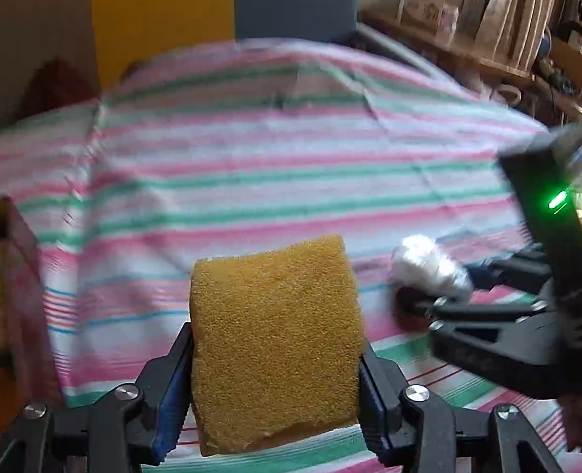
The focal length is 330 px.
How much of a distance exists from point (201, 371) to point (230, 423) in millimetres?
18

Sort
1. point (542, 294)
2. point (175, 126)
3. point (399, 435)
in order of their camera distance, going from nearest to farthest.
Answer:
point (399, 435) → point (542, 294) → point (175, 126)

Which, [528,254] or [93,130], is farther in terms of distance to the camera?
[93,130]

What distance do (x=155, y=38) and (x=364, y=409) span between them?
0.91m

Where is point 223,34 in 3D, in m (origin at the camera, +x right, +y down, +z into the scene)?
(-0.173, -0.542, 0.734)

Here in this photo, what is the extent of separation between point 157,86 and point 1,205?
25.4 centimetres

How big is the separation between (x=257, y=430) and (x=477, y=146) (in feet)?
1.49

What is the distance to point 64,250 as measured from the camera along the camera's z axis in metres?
0.21

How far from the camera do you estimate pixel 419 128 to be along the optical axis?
0.39m

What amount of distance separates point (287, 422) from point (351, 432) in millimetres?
91

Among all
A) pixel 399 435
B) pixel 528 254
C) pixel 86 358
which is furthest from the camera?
pixel 528 254

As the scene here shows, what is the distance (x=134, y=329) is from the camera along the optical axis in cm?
17.4

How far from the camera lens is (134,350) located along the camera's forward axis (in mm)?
166

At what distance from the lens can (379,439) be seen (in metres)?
0.07

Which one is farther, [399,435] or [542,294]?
[542,294]

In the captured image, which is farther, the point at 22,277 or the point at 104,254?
the point at 104,254

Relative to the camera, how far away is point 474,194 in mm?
317

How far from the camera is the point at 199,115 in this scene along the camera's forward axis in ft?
1.15

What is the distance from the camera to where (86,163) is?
0.28 meters

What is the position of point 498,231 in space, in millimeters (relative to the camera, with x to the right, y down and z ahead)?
(212, -6, 282)

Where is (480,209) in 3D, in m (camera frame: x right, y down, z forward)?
(0.201, -0.030, 0.302)

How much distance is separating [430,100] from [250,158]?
340mm

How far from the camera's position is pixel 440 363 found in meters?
0.18
